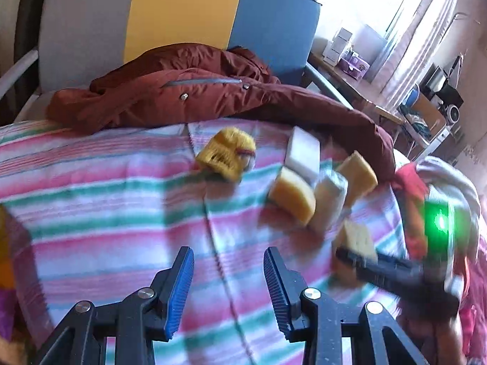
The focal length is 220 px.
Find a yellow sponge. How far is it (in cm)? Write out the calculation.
Pixel: (290, 192)
Opposite edges: (275, 180), (314, 211)
Apparent size = √((314 - 275)² + (211 - 180)²) = 50 px
Real size ≈ 5.6 cm
Distance from the camera = focal length × real size / apparent size = 220 × 5.6 / 50 = 24.6 cm
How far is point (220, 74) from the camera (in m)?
0.41
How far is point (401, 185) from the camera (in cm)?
37.6
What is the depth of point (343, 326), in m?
0.06
